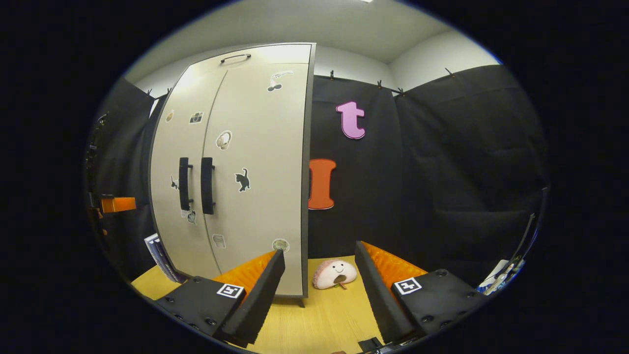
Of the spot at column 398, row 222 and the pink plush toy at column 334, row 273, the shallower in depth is the pink plush toy at column 334, row 273.
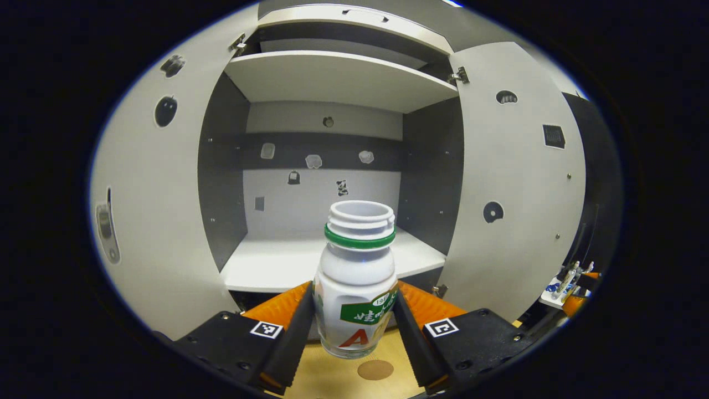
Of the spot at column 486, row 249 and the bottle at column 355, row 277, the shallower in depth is the bottle at column 355, row 277.
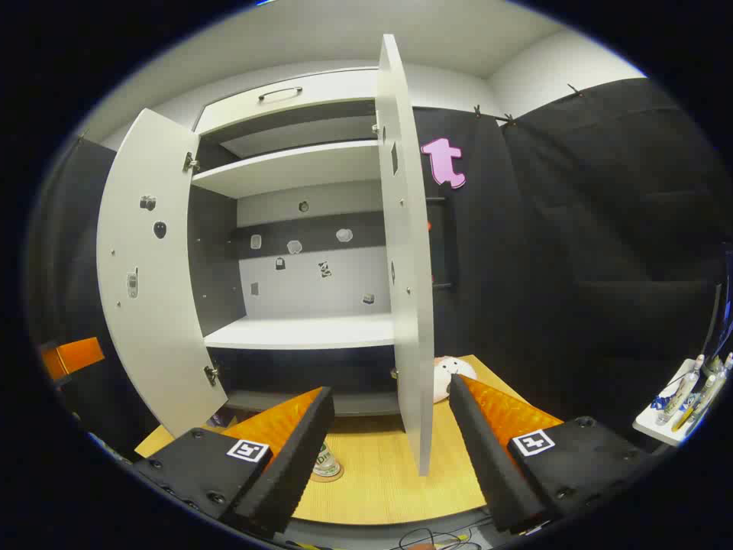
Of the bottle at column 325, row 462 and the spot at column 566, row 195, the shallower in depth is the bottle at column 325, row 462.
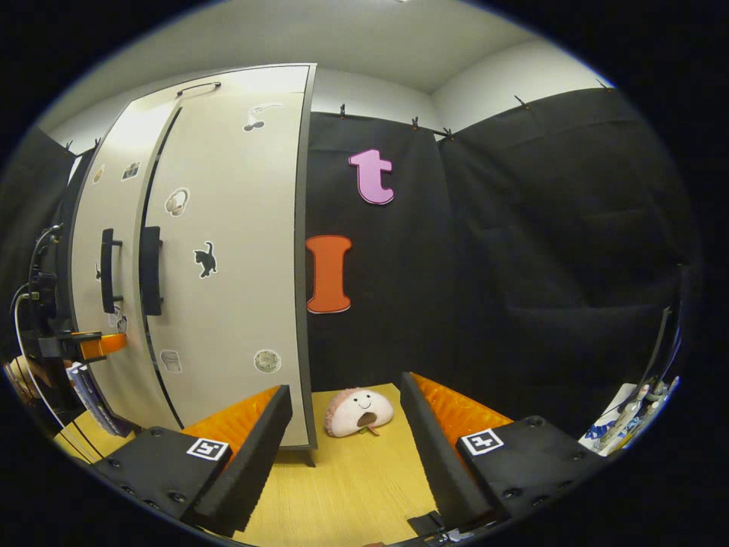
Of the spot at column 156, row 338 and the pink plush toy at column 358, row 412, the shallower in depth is the spot at column 156, row 338.
